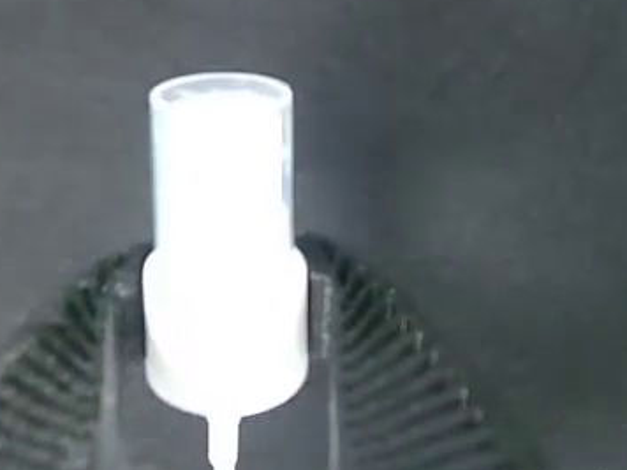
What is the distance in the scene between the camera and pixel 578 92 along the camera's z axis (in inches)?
5.98

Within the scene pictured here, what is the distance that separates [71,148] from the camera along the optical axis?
5.84 inches

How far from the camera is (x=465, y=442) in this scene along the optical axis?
95mm

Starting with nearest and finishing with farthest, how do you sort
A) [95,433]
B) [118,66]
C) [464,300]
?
[95,433] → [118,66] → [464,300]

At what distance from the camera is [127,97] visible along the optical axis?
145mm

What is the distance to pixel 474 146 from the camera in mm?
155

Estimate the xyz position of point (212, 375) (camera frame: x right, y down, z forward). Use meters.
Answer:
(-0.014, 0.020, 0.115)

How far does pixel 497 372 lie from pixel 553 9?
0.08 meters

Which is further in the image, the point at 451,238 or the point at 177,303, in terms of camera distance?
the point at 451,238

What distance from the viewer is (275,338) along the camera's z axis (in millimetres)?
115

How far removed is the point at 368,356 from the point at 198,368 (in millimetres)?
25

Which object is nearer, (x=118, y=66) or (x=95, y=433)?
(x=95, y=433)

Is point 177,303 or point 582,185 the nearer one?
point 177,303

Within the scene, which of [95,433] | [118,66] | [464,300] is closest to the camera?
[95,433]

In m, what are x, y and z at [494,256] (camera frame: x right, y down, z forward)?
(0.037, 0.004, 0.166)

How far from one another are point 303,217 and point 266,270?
0.05 metres

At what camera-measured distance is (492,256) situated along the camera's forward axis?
166 mm

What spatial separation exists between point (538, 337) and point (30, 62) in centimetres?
11.7

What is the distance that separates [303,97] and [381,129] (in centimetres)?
1.6

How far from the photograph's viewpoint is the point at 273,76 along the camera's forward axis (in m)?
0.15

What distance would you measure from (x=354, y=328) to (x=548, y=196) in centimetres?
6.7

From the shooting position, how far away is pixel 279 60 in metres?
0.14

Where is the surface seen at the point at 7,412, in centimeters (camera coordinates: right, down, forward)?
(-3.5, 2.0, 9.3)
